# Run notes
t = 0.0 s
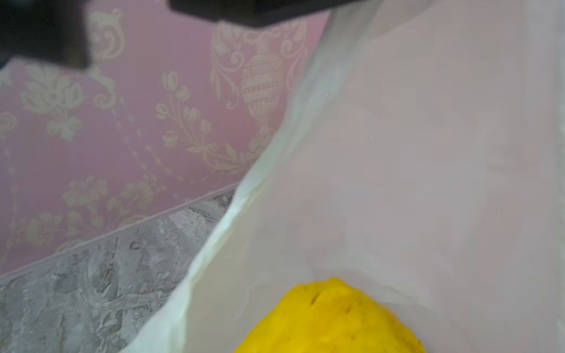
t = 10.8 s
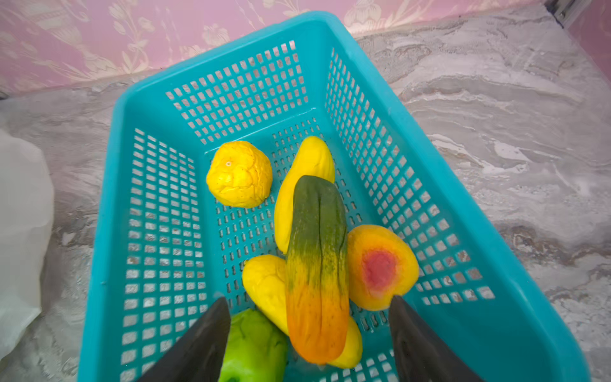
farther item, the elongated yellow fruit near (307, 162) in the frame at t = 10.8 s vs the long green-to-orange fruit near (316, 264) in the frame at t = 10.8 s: the elongated yellow fruit
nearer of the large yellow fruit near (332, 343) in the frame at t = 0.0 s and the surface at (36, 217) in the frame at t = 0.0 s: the large yellow fruit near (332, 343) in the frame at t = 0.0 s
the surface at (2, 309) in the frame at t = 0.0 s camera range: 39.7 centimetres
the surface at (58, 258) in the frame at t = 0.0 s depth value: 45.1 centimetres
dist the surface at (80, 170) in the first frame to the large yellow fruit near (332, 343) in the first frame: 49.6 centimetres
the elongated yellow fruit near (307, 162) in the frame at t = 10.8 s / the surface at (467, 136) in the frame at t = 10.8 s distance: 21.0 centimetres
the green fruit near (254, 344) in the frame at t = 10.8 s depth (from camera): 16.5 centimetres
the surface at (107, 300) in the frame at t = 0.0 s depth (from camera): 40.4 centimetres
